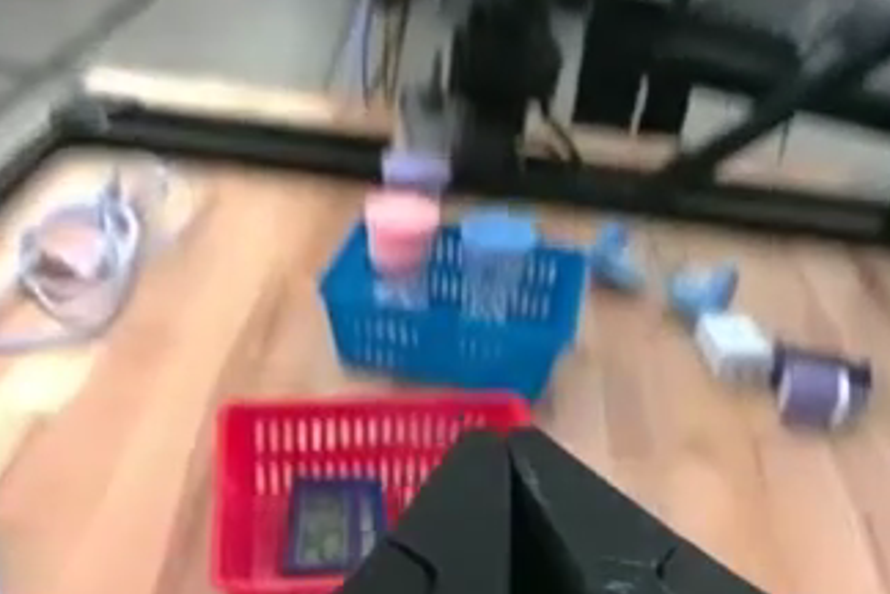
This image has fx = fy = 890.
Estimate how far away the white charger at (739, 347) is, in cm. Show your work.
True span ≈ 4.6 cm
Edges: (699, 347), (773, 347)
Apparent span = 773 - 699 = 74 px
Distance from the camera = focal length × true span / apparent span = 890 × 4.6 / 74 = 55.3 cm
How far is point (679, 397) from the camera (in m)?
0.558
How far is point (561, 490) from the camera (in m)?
0.086
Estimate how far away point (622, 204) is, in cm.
74.6
